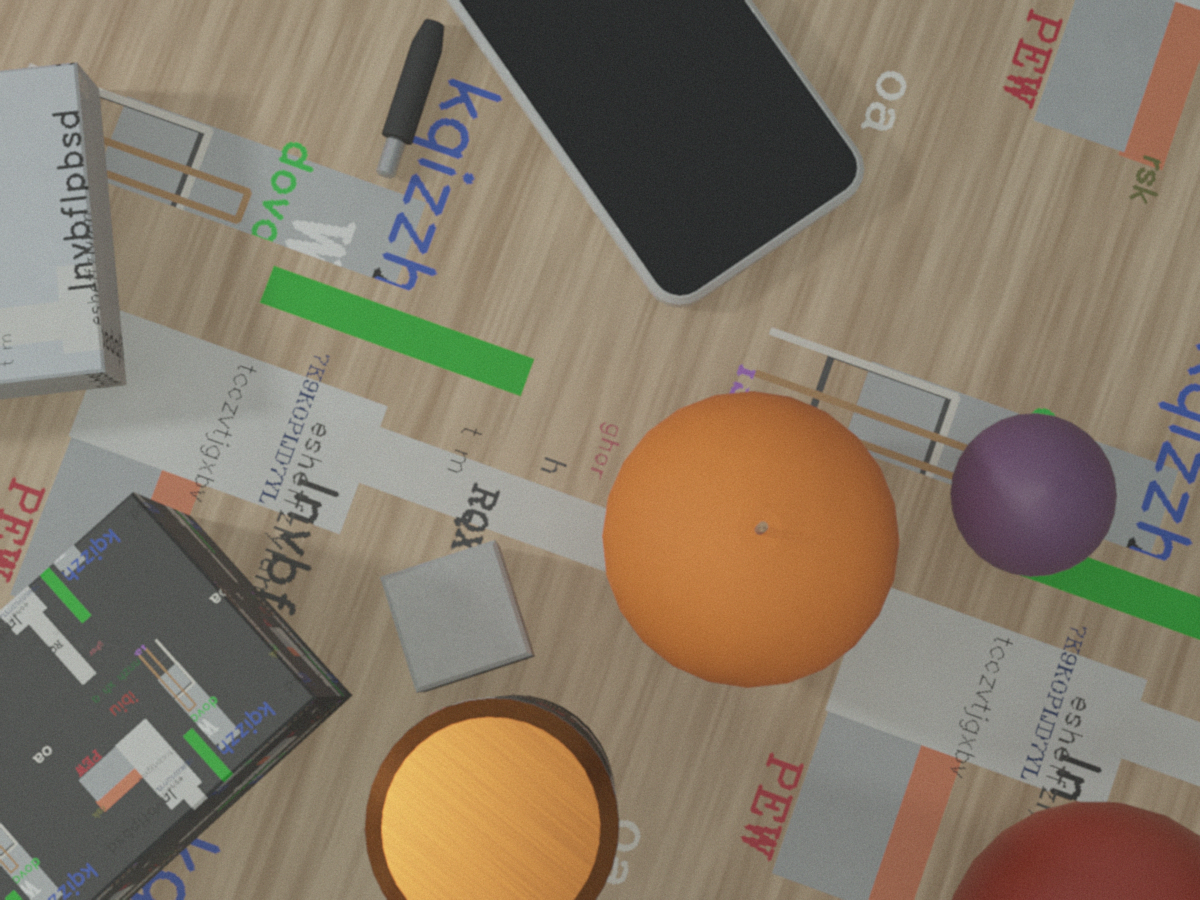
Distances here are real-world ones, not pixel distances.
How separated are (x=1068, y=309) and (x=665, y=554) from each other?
148 millimetres

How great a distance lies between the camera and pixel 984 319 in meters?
0.593

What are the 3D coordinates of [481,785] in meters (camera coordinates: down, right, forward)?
(0.069, -0.024, 0.446)

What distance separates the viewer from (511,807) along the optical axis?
0.446m

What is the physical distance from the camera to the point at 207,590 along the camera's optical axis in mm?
510

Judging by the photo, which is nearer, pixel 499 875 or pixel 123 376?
pixel 499 875

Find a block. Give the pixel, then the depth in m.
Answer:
(457, 617), 0.553 m

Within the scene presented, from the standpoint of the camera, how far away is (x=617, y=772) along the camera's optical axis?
0.579 m

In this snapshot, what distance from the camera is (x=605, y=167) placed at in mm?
589

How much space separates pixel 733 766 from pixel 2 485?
0.212 metres

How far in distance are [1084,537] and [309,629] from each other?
8.12 inches

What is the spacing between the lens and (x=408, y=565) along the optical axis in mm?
585

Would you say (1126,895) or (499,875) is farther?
(1126,895)

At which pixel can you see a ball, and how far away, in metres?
(1033, 495), 0.545 metres

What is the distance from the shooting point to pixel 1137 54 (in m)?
0.601

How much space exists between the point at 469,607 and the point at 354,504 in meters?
0.054

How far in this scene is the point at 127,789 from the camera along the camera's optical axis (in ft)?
1.655

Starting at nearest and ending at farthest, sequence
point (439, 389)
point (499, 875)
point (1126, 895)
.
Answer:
point (499, 875) → point (1126, 895) → point (439, 389)

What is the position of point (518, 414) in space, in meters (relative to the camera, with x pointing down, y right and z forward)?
(-0.010, -0.022, 0.590)
